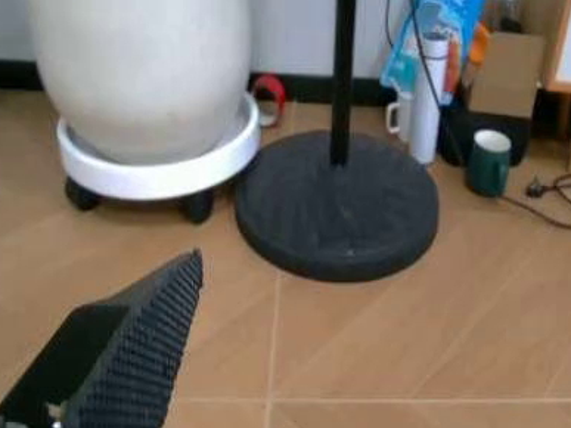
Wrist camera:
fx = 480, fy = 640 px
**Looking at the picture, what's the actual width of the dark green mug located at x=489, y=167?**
8.1cm.

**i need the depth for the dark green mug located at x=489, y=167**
103.8cm.

